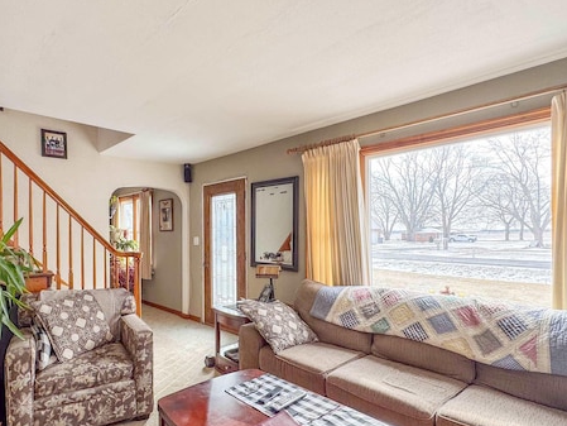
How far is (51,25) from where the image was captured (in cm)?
156

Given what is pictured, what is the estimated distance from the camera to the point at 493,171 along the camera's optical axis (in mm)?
2637

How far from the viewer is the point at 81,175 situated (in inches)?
155

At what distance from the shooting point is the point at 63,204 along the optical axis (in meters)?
3.11

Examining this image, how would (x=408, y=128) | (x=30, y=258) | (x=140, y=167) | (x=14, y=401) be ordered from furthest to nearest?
1. (x=140, y=167)
2. (x=408, y=128)
3. (x=30, y=258)
4. (x=14, y=401)

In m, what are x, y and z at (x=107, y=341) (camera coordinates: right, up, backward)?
(-1.36, -1.00, -2.51)

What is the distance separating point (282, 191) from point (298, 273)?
2.91 ft

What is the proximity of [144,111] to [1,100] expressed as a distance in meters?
1.07

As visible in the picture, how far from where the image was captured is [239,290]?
4235mm

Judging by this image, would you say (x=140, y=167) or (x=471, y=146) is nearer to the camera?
(x=471, y=146)

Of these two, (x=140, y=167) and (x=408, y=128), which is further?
(x=140, y=167)

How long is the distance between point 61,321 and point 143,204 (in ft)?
13.0

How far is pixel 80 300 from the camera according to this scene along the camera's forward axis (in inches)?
97.6

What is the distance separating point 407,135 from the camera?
9.62ft

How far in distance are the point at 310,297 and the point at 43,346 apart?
2.01 m

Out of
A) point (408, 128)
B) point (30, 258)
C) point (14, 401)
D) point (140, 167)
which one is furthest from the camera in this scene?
point (140, 167)

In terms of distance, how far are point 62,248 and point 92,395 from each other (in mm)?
2289

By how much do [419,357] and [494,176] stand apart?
134 centimetres

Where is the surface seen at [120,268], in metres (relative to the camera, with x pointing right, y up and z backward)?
(-3.01, -1.02, -6.01)

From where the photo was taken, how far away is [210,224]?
4.76 meters

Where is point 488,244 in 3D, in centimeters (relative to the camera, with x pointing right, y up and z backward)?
(139, -22, -264)

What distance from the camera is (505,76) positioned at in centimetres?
249

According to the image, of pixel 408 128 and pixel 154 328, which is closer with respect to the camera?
pixel 408 128
